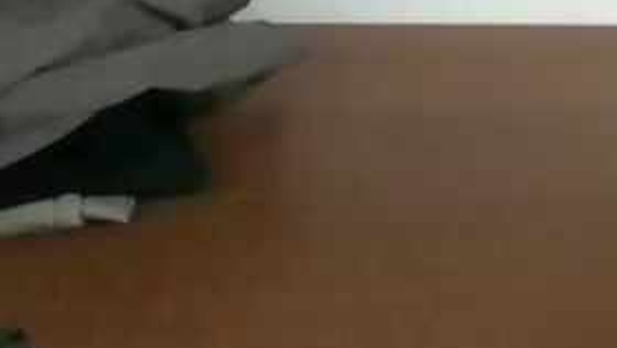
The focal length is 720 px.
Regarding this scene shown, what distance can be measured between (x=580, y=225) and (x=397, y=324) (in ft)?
0.425

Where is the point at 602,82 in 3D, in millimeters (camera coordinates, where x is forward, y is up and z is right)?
(527, 70, 227)

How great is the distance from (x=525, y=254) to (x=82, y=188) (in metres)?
0.233

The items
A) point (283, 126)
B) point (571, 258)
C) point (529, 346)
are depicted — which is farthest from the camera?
point (283, 126)

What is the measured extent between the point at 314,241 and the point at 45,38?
16.7 centimetres

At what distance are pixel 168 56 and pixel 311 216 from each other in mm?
116

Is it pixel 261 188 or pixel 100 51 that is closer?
pixel 100 51

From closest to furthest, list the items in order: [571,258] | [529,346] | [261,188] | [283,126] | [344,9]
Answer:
[529,346] → [571,258] → [261,188] → [283,126] → [344,9]

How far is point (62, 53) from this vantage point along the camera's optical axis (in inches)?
14.01

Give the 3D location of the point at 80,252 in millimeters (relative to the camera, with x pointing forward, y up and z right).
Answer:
(382, -38, -114)

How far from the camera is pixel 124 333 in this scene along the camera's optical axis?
1.104ft

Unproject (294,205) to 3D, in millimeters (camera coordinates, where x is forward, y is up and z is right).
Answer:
(410, -17, -7)

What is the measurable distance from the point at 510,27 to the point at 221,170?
31.6cm

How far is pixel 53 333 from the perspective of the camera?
337 millimetres

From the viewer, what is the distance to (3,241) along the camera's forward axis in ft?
1.277

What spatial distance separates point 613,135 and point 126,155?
12.30 inches

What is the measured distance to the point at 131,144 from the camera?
40.9 centimetres

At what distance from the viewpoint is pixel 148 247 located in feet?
1.255

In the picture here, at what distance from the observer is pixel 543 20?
2.028ft

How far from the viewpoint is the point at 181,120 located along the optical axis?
47.9 centimetres

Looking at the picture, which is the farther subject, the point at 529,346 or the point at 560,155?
the point at 560,155

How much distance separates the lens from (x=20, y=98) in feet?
1.126
